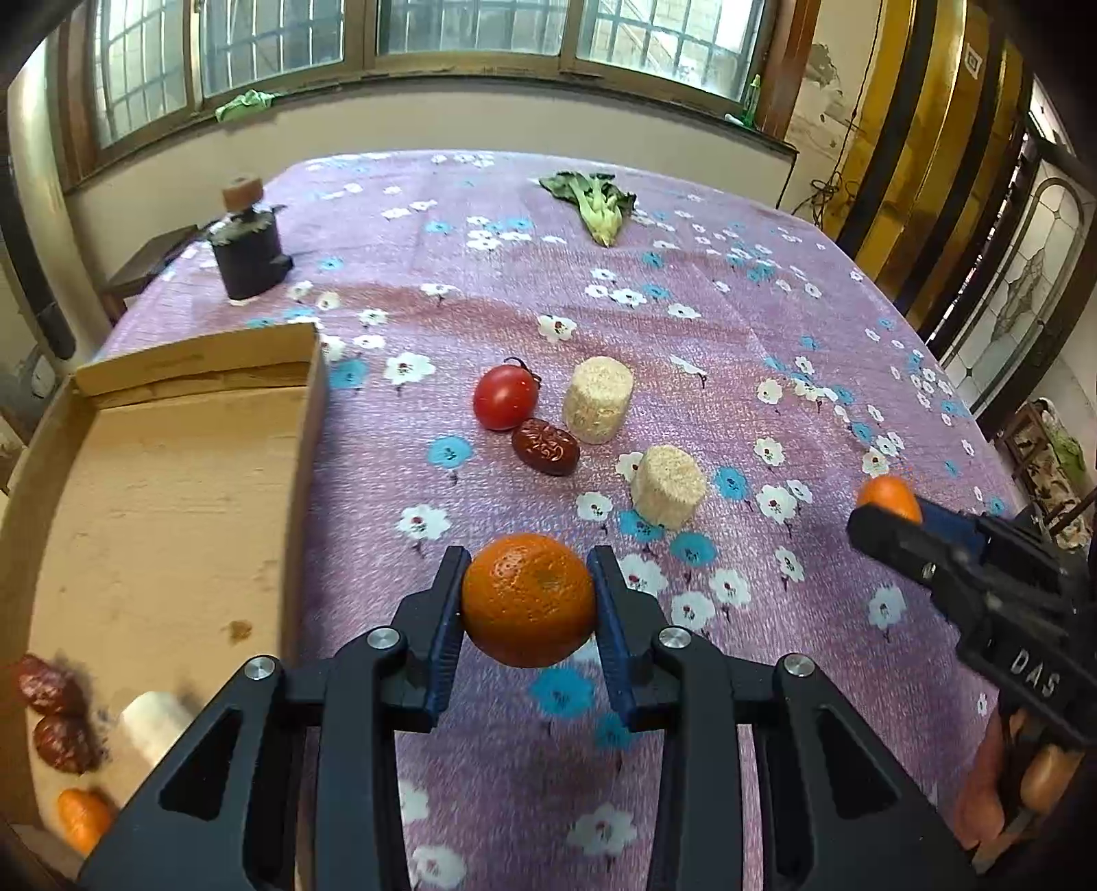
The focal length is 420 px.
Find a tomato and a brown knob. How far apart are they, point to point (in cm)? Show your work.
Tomato: pixel (504, 397), depth ≈ 19.2 cm
Brown knob: pixel (241, 193), depth ≈ 21.4 cm
Gap in the image plane ≈ 25.9 cm
Depth gap = 21.4 - 19.2 = 2.2 cm
Distance = √(gap in the image plane² + depth gap²) = √(25.9² + 2.2²) = 26.0 cm
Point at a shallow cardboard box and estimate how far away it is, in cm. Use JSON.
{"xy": [169, 502], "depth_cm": 15.4}
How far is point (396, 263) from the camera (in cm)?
29.7
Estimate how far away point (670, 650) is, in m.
0.074
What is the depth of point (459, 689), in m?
0.133
